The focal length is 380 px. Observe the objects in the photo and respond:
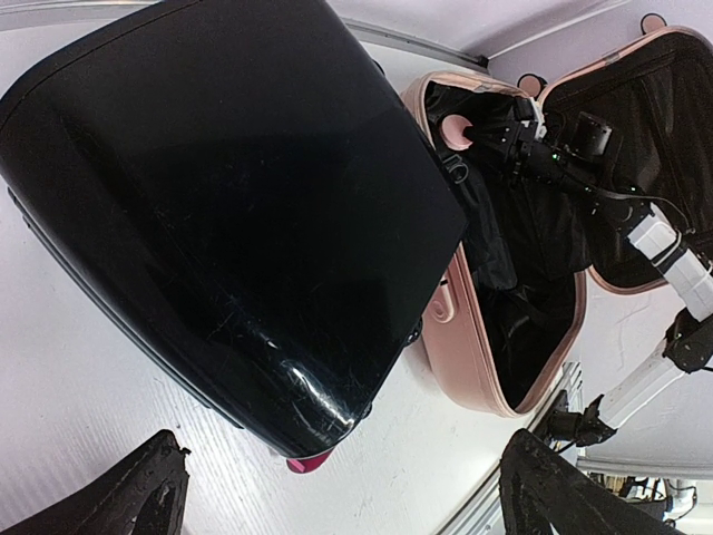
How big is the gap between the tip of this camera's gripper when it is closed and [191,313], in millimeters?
65

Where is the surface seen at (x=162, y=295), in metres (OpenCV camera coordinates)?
(-0.058, 0.011, 0.111)

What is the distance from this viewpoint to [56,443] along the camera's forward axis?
0.663 feet

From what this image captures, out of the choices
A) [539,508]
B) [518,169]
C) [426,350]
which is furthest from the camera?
[518,169]

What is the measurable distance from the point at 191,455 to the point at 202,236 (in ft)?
0.775

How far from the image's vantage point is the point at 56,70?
0.290 feet

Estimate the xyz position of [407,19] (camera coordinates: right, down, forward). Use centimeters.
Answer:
(9.8, -39.6, 53.4)

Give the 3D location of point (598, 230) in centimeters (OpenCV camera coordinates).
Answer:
(45.1, -5.7, 58.2)

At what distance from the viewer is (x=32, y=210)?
0.090m

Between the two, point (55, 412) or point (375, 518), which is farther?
point (375, 518)

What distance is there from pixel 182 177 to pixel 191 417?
231 mm

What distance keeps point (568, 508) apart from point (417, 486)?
437mm

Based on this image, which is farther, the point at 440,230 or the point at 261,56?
the point at 440,230

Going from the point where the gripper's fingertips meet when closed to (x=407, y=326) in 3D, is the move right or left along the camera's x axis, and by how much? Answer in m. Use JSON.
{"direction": "right", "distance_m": 0.028}

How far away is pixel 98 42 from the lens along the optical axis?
98mm

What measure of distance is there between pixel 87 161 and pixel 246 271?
0.217 feet

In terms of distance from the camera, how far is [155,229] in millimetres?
111

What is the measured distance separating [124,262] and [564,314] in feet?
2.240

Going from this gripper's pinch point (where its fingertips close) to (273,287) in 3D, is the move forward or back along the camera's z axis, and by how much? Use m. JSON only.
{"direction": "forward", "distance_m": 0.042}

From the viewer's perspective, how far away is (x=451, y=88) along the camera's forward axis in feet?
1.382

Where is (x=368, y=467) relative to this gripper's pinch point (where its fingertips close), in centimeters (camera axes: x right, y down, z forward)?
(2.4, 17.4, 28.7)

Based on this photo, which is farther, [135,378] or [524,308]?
[524,308]

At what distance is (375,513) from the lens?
0.377 metres

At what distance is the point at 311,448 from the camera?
0.459ft

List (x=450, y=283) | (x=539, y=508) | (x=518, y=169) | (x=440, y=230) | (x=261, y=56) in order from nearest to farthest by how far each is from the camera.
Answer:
(x=539, y=508), (x=261, y=56), (x=440, y=230), (x=450, y=283), (x=518, y=169)

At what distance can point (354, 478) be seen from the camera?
36.7cm

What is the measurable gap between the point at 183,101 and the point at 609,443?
1.097 m
